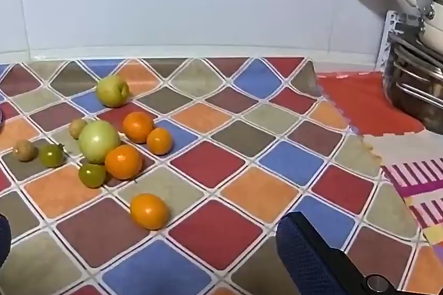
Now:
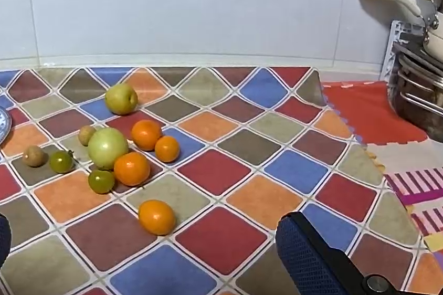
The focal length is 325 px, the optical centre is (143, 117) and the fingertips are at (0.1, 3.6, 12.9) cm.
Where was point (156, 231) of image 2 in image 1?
[148, 226]
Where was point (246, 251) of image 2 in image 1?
[241, 245]
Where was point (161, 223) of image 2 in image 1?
[154, 218]
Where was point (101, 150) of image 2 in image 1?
[92, 143]
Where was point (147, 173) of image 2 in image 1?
[139, 166]
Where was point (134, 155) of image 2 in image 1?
[125, 148]
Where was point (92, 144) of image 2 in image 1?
[83, 137]
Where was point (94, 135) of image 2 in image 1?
[85, 128]
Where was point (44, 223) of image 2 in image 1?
[35, 219]
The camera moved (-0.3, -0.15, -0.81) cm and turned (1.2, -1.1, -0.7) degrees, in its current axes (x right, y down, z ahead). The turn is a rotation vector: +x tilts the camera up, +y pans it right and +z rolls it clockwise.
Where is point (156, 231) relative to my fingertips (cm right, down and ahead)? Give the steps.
Match in image 1: (148, 226)
Lens distortion: small
Without the rotation = (148, 226) rotated by (-1.2, 1.1, 0.7) degrees = (153, 234)
Disparity in x = 153 - 156 = -3 px, too small to triangulate
Estimated depth ≈ 29.3 cm
Right of the camera ≈ 1.2 cm
Down from the camera ≈ 10.8 cm
Offset = (right, down, depth) - fingertips = (1.2, 10.8, 29.3) - (0.1, 3.6, 12.9) = (1.1, 7.2, 16.4) cm
Between the fingers? no
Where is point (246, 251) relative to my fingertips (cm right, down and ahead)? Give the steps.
Match in image 1: (241, 245)
Lens distortion: too large to triangulate
Estimated depth ≈ 27.4 cm
Right of the camera ≈ 9.6 cm
Down from the camera ≈ 12.5 cm
Offset = (right, down, depth) - fingertips = (9.6, 12.5, 27.4) - (0.1, 3.6, 12.9) = (9.5, 8.9, 14.5) cm
Between the fingers? no
